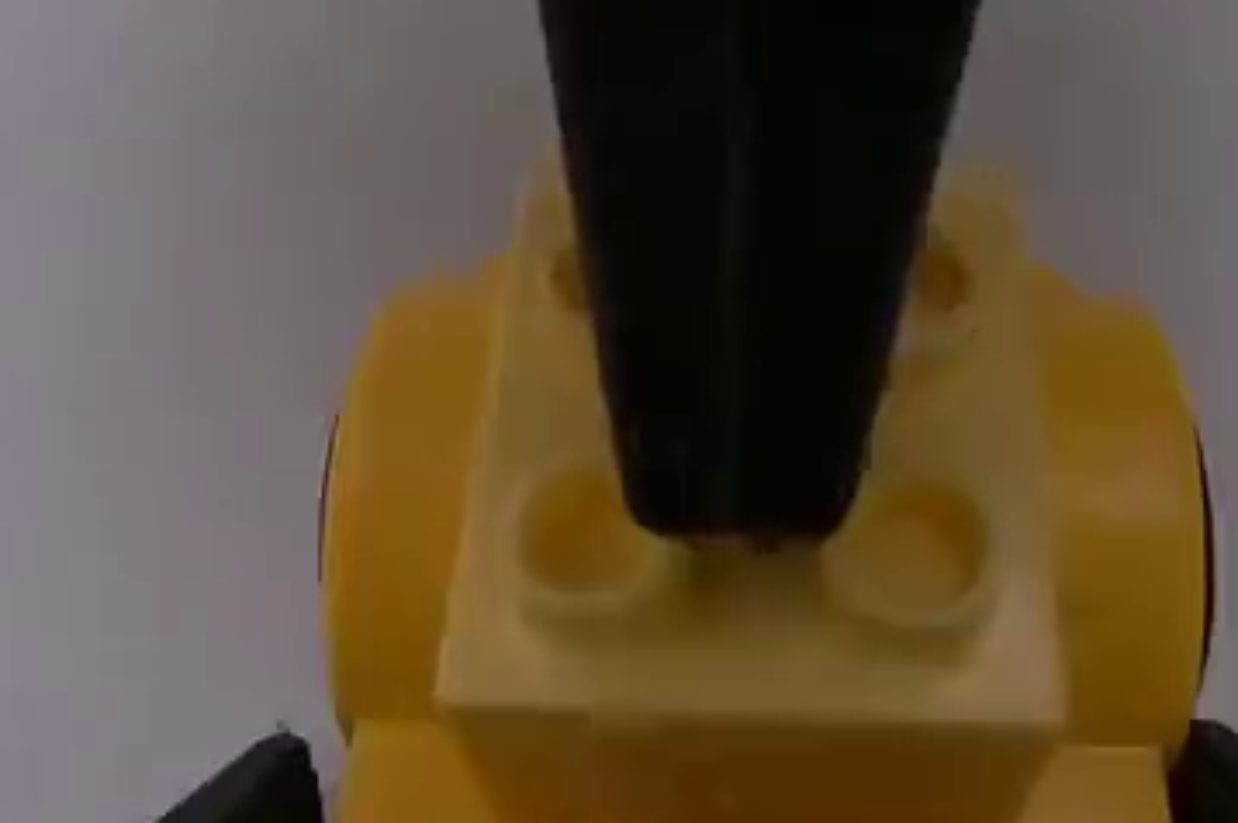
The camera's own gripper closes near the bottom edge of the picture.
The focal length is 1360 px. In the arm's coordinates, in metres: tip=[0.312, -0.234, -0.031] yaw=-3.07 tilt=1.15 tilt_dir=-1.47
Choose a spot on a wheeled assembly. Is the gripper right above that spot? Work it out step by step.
Wheeled assembly: at (755, 669)
Spot straight below the gripper: (742, 807)
Gap right in the picture ≈ 0.003 m
Gap up in the picture ≈ -0.005 m (measured in the arm's xy plane; from this camera angle, the point appears above the landing spot)
Picture right, in the arm's axes = (cos(yaw), sin(yaw)) = (cos(-3.07), sin(-3.07)) = (-0.997, -0.072)
Picture up, in the arm's axes = (-sin(yaw), cos(yaw)) = (0.072, -0.997)
Move = gap right × picture right + gap up × picture up = 0.003 × (-0.997, -0.072) + (-0.005) × (0.072, -0.997) = (-0.003, 0.005) m
Goal = tip + move = (0.312, -0.234) + (-0.003, 0.005) = (0.309, -0.229) m
Distance to move = √((-0.003)² + 0.005²) = 0.006 m
Lined up (within 0.02 m)? 0.006 < 0.02, so yes
